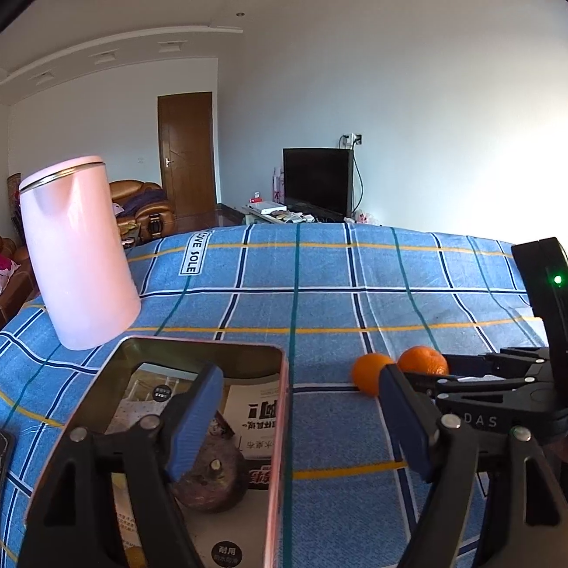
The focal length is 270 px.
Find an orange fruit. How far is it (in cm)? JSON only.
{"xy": [366, 369], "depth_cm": 20.3}
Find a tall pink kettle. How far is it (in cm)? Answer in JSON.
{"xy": [99, 278], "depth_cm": 24.2}
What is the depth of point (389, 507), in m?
0.125
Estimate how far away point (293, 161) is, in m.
1.861
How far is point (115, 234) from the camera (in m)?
0.262
